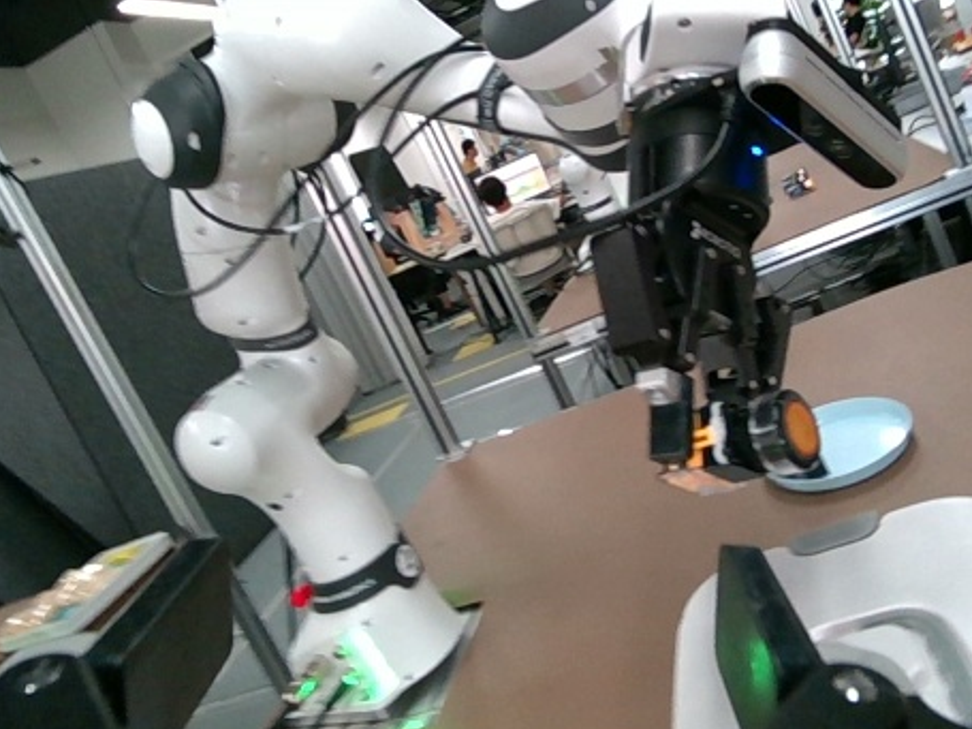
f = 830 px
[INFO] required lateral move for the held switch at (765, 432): right
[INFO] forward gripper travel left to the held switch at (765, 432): 0.301 meters
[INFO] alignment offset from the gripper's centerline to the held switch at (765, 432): right by 0.146 meters; down by 0.075 meters
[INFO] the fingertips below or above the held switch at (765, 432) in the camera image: below
